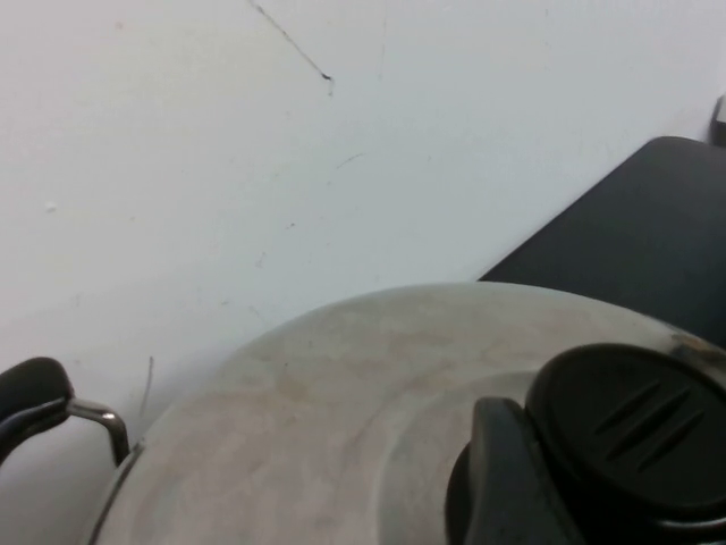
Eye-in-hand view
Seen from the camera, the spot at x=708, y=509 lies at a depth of 9.0 cm.
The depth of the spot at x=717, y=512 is 9.0 cm.
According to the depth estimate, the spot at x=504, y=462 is 8.9 cm from the camera.
